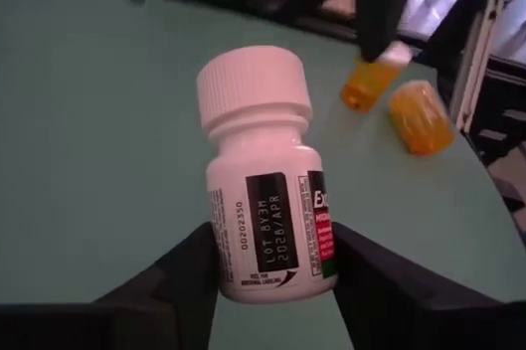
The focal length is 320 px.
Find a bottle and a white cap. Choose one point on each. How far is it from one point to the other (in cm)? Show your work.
Bottle: at (264, 174), depth ≈ 8.6 cm
White cap: at (252, 78), depth ≈ 9.0 cm
Difference in the image plane ≈ 2.7 cm
Depth difference = 9.0 − 8.6 = 0.4 cm
Total distance = √(difference in the image plane² + depth difference²) = √(2.7² + 0.4²) = 2.7 cm
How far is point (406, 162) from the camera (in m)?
0.316
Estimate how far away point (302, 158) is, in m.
0.089
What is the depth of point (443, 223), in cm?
28.2
